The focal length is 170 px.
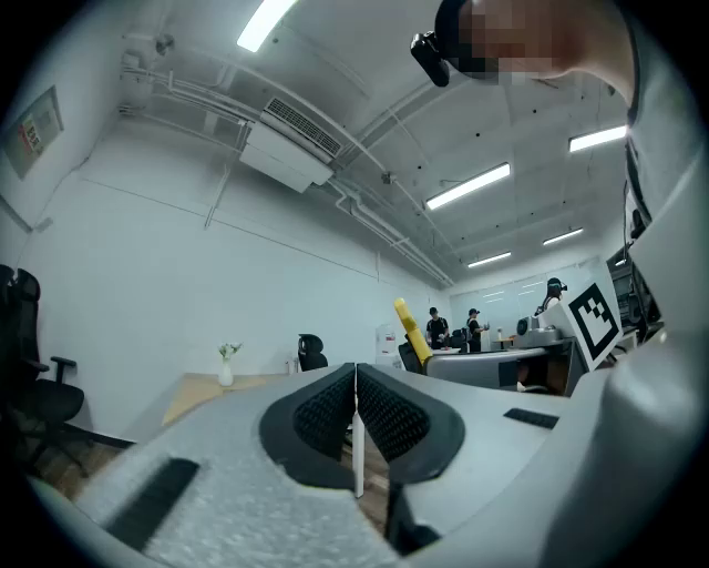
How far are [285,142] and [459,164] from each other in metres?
2.730

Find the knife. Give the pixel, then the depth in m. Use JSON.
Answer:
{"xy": [409, 325], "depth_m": 0.162}

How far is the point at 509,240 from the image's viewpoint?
3981 mm

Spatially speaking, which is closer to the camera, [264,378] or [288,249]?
[264,378]

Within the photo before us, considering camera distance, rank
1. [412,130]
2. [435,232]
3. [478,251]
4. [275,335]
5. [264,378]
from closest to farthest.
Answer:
[264,378] → [275,335] → [412,130] → [435,232] → [478,251]

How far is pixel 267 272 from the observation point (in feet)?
5.330

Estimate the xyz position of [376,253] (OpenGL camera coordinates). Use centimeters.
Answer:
(41.0, 53.6, -321.0)

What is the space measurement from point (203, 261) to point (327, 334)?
1.522 metres

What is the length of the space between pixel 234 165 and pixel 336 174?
1.285 meters

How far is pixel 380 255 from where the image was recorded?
332.1cm

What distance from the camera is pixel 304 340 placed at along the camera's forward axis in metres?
1.408

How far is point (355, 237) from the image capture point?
112.79 inches

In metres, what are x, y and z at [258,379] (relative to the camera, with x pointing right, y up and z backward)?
(-0.784, -0.807, -1.137)

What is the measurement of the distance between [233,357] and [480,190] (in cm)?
471.0

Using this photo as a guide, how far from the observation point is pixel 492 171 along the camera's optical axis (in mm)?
1461

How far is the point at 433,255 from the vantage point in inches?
186.38

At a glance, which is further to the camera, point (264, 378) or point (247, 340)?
point (247, 340)

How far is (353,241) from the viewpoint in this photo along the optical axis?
281.1 centimetres
